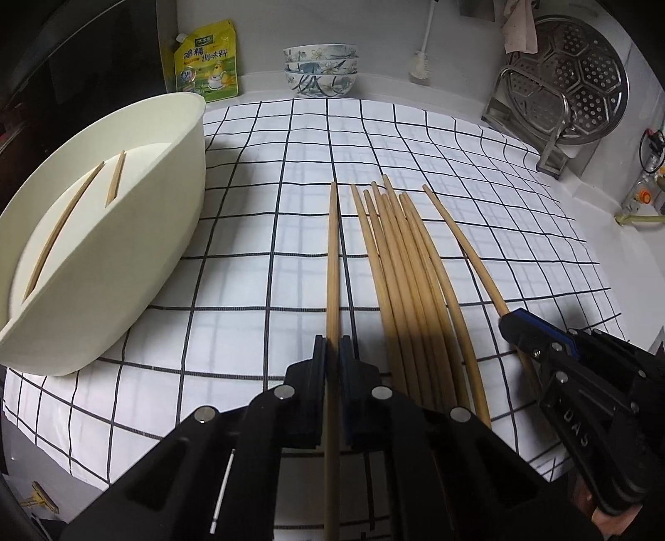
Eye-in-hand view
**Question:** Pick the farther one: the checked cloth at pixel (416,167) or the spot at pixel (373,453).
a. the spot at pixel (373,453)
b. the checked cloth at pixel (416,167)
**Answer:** b.

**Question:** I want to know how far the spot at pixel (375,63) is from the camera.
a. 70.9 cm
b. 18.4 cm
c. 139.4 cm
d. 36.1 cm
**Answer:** d.

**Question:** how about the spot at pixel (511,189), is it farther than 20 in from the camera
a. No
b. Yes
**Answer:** a.

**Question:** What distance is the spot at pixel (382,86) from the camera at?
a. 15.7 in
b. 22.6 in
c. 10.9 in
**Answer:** a.

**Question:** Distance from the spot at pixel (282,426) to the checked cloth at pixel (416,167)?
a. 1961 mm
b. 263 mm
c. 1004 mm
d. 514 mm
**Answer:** b.

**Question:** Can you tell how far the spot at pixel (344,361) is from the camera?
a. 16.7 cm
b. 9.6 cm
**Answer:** b.

